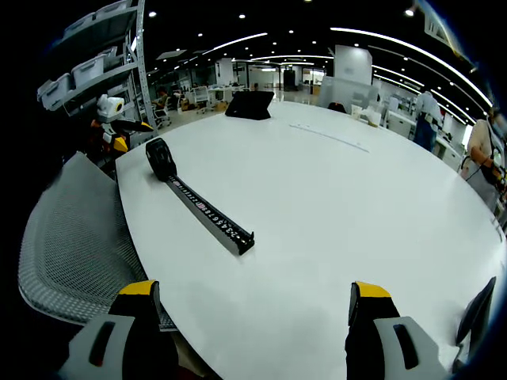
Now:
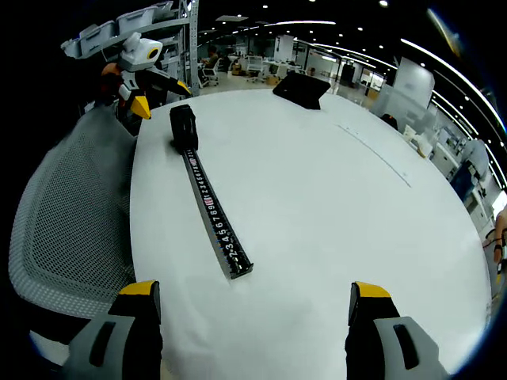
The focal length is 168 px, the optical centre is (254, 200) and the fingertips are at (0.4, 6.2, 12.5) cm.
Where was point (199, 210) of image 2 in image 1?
[194, 215]
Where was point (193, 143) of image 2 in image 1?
[172, 170]
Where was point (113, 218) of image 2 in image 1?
[114, 241]
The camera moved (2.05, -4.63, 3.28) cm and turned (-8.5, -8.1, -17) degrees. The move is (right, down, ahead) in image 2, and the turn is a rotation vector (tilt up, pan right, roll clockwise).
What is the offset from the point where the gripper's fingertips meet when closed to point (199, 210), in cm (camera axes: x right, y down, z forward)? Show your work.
In image 1: (194, 215)
Lens distortion: small
With the camera's turn undone = (194, 215) rotated by (8.5, 8.1, 17) degrees = (221, 176)
Disparity in y = 176 - 210 = -34 px
Pixels from centre = 176 - 200 = -24 px
Depth = (focal length * move down - pixels from centre * move ahead) / disparity = (168 * (-4.63) - (-24) * 3.28) / (-34) = (-777.84 - (-78.72)) / (-34) = -699.12 / (-34) = 20.6 cm
Right of the camera: about -7.1 cm
Down from the camera: about 1.2 cm
Offset = (right, down, depth) - fingertips = (-7.1, 1.2, 20.6) - (0.4, 6.2, 12.5) = (-7.5, -5.0, 8.1) cm
If I closed now, would that point be between the fingertips? no
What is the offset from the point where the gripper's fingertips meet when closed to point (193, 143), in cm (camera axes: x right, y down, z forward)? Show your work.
In image 1: (172, 170)
Lens distortion: too large to triangulate
Depth by eye: about 29.0 cm
Right of the camera: about -11.6 cm
Down from the camera: about -10.8 cm
Offset = (right, down, depth) - fingertips = (-11.6, -10.8, 29.0) - (0.4, 6.2, 12.5) = (-12.0, -17.0, 16.5) cm
If I closed now, would that point be between the fingertips? no
